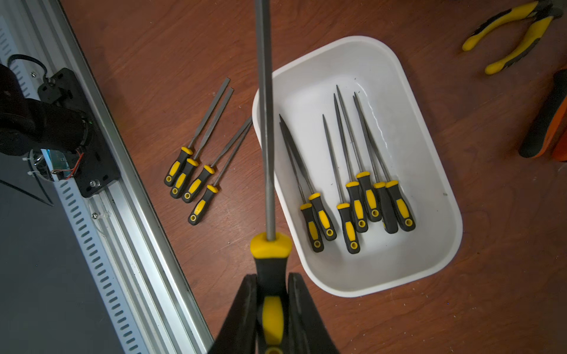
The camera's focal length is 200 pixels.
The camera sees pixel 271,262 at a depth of 79 mm.
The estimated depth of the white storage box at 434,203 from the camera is 224 mm.
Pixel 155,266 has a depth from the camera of 311 mm.
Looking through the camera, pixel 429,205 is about 231 mm away.
